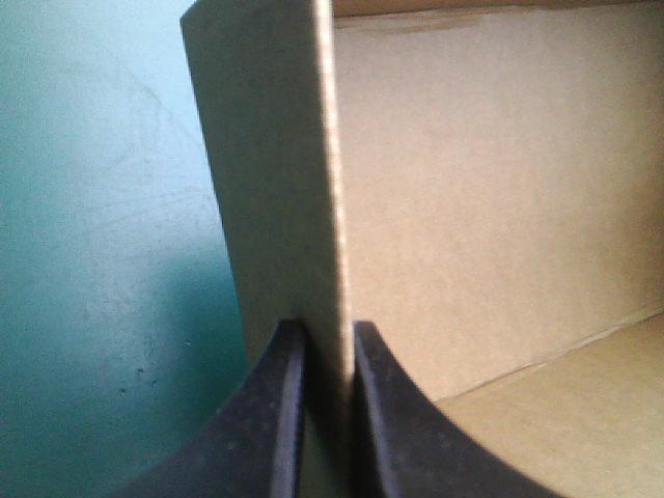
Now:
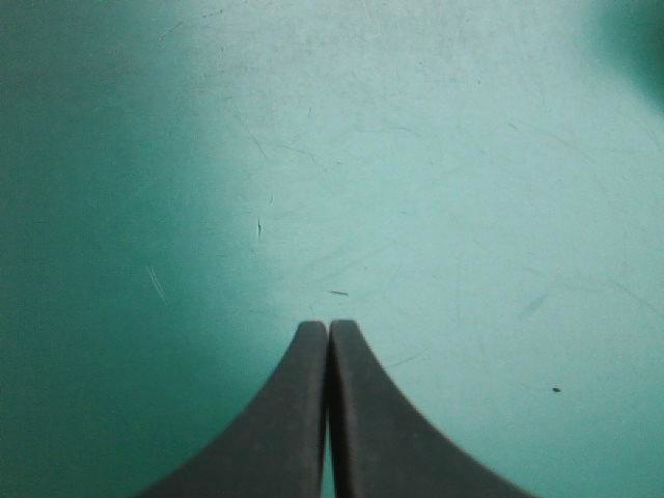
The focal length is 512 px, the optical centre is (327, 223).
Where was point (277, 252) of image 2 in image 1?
out of view
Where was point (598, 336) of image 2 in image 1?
out of view
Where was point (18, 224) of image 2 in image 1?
out of view
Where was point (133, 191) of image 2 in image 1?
out of view
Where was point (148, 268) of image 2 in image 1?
out of view
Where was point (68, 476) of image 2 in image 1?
out of view
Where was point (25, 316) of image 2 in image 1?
out of view
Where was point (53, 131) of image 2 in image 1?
out of view
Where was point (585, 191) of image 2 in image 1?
out of view
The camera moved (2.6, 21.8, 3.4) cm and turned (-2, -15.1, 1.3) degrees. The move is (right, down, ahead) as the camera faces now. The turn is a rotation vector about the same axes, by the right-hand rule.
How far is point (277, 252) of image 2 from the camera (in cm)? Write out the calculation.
In image 1: out of view, so can't triangulate
Depth by eye ≈ 24.9 cm
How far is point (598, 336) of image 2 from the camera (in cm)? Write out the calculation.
In image 1: out of view, so can't triangulate
Depth by eye ≈ 25.4 cm
